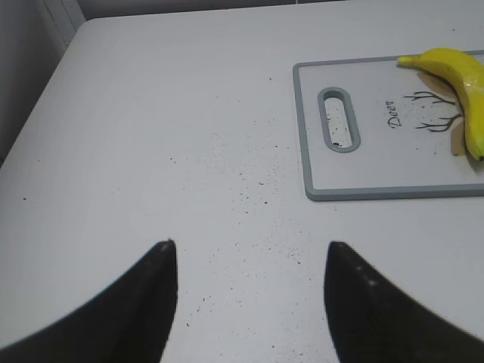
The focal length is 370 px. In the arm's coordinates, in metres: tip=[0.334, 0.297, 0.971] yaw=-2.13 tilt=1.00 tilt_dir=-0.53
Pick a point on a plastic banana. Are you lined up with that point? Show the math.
Plastic banana: at (457, 67)
Where the gripper would land if lowered vertically: below the picture
Gap right in the picture ≈ 0.239 m
Gap up in the picture ≈ 0.318 m
Picture right, in the arm's axes = (cos(yaw), sin(yaw)) = (cos(-2.13), sin(-2.13)) = (-0.531, -0.848)
Picture up, in the arm's axes = (-sin(yaw), cos(yaw)) = (0.848, -0.531)
Move = gap right × picture right + gap up × picture up = 0.239 × (-0.531, -0.848) + 0.318 × (0.848, -0.531) = (0.143, -0.372) m
Goal = tip + move = (0.334, 0.297) + (0.143, -0.372) = (0.477, -0.075) m
Distance to move = √(0.143² + (-0.372)²) = 0.399 m
Lined up (within 0.02 m)? 0.399 ≥ 0.02, so no
